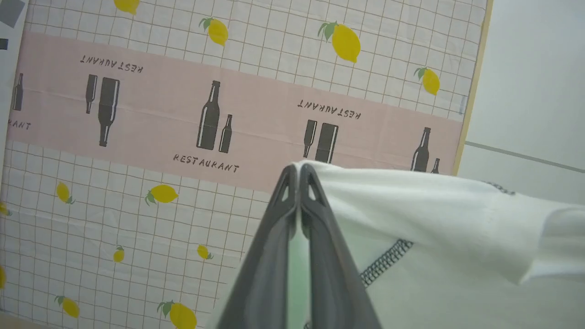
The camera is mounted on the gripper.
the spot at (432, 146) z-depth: 462 mm.
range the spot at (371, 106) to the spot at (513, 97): 371 mm.
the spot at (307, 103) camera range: 441 mm.
